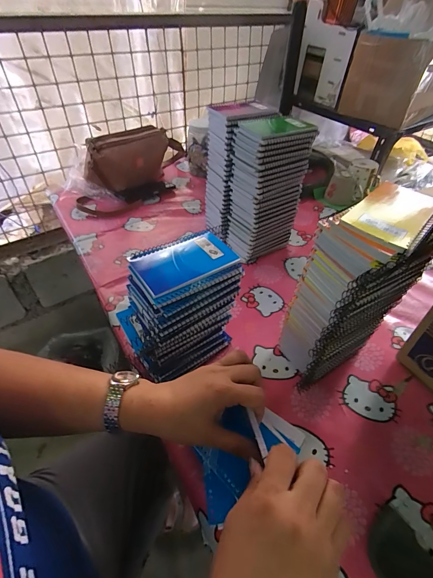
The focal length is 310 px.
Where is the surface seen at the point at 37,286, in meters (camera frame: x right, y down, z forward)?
(-0.617, -0.010, 1.079)

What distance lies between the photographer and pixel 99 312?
1.250 m

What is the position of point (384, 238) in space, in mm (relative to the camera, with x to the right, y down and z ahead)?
(184, -55, 331)

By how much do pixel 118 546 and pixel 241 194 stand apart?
0.627m

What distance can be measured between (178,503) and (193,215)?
2.782ft

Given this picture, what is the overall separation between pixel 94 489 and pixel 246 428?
0.310m

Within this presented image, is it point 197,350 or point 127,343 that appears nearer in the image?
point 197,350

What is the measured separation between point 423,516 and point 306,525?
0.289 metres

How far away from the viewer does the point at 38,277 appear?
41.81 inches

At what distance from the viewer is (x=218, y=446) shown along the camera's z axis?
30.4 centimetres

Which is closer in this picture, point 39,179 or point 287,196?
point 287,196

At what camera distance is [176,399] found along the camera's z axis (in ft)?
1.006

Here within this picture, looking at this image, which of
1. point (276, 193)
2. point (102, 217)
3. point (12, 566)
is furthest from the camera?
point (102, 217)

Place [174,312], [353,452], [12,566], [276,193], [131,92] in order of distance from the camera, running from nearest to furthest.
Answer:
[12,566] → [174,312] → [353,452] → [276,193] → [131,92]

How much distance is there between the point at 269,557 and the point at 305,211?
2.680 ft

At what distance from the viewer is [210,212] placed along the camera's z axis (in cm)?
78.5

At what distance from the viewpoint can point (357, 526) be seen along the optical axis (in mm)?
374

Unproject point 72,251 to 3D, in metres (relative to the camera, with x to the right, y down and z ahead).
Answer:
(-0.498, -0.130, 1.076)

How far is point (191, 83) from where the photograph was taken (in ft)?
3.380

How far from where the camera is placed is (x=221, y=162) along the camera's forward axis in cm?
67.2

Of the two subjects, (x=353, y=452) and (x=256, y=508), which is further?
(x=353, y=452)

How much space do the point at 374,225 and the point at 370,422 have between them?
307 millimetres

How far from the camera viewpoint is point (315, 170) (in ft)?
3.577
